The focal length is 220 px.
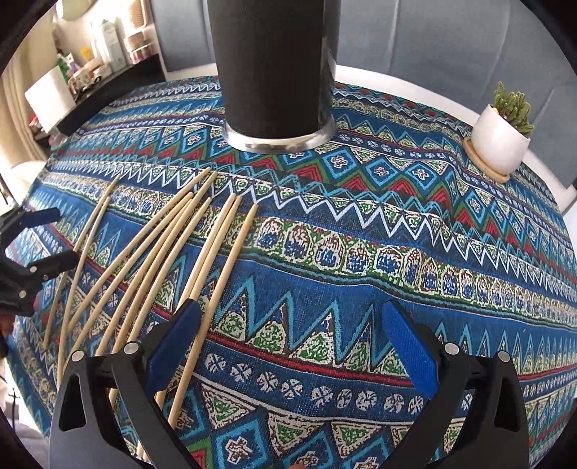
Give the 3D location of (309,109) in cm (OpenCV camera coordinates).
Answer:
(1.8, -10.6, 15.8)

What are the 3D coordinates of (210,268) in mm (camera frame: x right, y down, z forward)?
(-46, 17, 125)

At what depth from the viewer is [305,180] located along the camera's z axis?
16.1 centimetres

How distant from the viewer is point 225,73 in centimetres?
13.4

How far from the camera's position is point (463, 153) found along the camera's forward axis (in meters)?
0.19

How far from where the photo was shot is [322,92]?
5.94 inches

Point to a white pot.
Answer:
[501,140]

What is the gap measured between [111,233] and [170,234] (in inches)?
2.75

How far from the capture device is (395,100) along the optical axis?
0.25m

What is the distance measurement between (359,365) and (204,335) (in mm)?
84

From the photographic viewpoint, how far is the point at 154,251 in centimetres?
13.0

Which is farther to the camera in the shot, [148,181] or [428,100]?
[428,100]

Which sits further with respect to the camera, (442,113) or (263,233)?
(442,113)

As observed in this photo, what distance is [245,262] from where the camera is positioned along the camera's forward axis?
12.9 centimetres

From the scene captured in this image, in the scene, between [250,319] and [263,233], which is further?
[263,233]

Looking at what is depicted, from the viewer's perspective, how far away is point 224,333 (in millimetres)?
108

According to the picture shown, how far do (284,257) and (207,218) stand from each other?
0.202 ft

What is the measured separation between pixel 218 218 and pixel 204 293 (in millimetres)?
51
